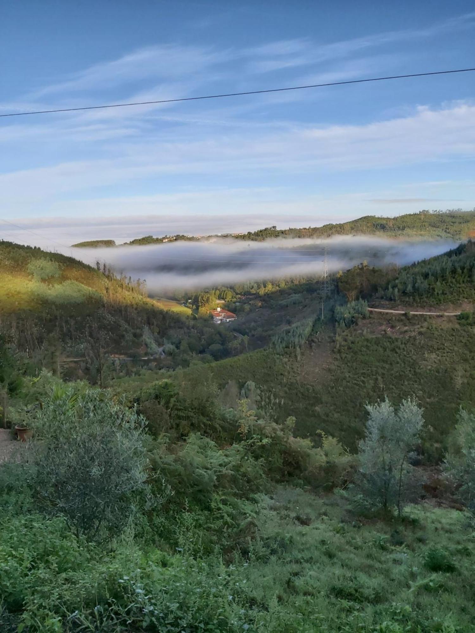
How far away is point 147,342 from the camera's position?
62875 millimetres

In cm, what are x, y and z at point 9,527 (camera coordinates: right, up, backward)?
(-273, -252, -548)

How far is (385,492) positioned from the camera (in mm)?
13984

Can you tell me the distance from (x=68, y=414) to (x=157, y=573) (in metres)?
2.01

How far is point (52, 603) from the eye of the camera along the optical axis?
12.5 ft

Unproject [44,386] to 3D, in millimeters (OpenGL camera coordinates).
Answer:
(-6152, -2222, -14586)

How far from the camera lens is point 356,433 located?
35406mm

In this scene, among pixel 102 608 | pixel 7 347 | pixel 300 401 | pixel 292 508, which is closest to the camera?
pixel 102 608

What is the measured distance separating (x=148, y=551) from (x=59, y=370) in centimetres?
2512

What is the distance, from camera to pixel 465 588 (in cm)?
829

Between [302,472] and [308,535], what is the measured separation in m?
6.47

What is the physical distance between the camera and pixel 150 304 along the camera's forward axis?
79438 mm

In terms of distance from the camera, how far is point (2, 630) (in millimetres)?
3684

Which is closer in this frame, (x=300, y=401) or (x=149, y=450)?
(x=149, y=450)

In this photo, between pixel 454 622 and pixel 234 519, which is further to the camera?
pixel 234 519

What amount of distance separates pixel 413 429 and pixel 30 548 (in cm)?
1135

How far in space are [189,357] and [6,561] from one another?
59.2 metres

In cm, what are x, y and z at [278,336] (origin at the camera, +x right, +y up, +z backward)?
(495, -245, -5491)

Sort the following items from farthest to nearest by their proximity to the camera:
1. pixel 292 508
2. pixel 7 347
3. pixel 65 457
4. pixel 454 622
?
pixel 7 347
pixel 292 508
pixel 454 622
pixel 65 457

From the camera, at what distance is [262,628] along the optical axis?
424 centimetres

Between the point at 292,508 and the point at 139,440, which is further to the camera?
the point at 292,508

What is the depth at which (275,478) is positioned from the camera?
15109mm

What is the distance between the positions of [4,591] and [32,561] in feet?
2.73
